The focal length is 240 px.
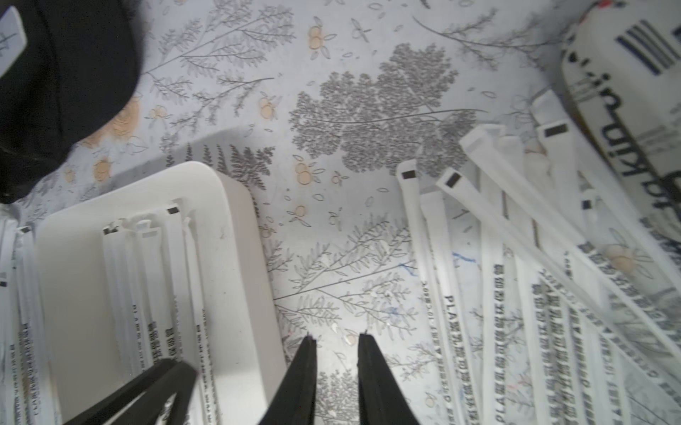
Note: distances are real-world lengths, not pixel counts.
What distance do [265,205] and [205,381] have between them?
0.15 m

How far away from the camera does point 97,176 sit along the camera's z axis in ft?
0.77

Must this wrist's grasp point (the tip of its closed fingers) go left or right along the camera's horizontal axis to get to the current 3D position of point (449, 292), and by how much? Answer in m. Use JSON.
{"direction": "right", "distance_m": 0.073}

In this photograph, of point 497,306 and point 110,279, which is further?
point 110,279

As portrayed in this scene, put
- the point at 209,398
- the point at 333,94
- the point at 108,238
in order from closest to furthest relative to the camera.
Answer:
the point at 333,94, the point at 209,398, the point at 108,238

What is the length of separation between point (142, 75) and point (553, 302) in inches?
14.21

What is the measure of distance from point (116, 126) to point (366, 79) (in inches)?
9.46

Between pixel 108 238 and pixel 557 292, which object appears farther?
pixel 108 238

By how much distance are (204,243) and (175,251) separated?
31mm

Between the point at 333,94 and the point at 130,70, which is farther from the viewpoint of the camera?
the point at 130,70

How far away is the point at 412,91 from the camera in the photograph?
0.543 ft

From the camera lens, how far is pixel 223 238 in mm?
197

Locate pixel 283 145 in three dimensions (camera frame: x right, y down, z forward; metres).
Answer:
(-0.041, -0.049, 0.188)

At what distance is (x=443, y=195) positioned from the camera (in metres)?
0.16

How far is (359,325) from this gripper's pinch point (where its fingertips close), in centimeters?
8.5

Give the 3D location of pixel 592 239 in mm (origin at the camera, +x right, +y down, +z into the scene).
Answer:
(152, 15, 141)

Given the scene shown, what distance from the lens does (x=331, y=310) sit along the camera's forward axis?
17.9 centimetres

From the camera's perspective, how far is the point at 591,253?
0.13 m

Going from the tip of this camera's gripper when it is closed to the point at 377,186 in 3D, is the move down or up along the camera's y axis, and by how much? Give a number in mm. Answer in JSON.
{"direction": "up", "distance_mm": 68}

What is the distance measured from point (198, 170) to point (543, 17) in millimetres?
238

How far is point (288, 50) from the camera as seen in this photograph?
7.34 inches

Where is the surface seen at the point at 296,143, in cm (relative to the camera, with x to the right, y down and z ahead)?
(-3.1, -5.0, 18.5)

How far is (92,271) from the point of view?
22.0 centimetres

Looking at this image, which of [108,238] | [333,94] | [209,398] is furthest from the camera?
[108,238]

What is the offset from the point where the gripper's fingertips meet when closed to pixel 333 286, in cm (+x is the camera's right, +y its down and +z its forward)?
(-0.3, 0.1, 8.4)

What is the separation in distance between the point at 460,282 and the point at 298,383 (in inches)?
5.19

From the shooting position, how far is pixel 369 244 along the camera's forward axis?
0.568 feet
